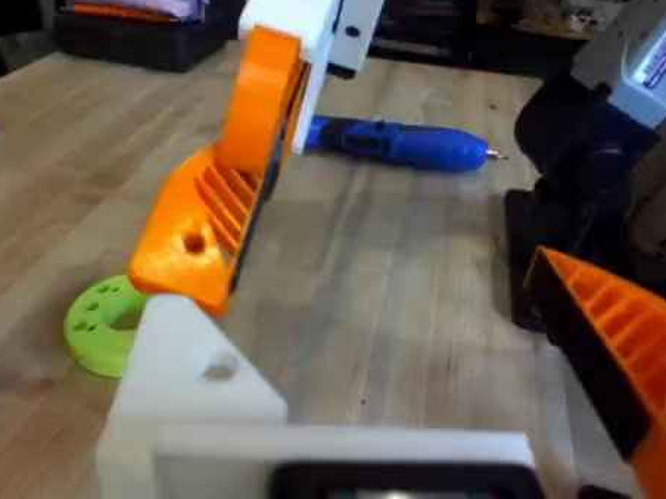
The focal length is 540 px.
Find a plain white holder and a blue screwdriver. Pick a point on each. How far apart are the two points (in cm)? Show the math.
Plain white holder: pixel (190, 396), depth: about 10.1 cm
Blue screwdriver: pixel (397, 143), depth: about 58.9 cm
Gap across the image: about 19.6 cm
Depth gap = 58.9 - 10.1 = 48.8 cm
Total distance = sqrt(gap across the image^2 + depth gap^2) = sqrt(19.6^2 + 48.8^2) = 52.6 cm
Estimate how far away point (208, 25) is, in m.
0.828
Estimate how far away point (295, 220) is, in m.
0.521
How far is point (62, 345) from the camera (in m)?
0.381
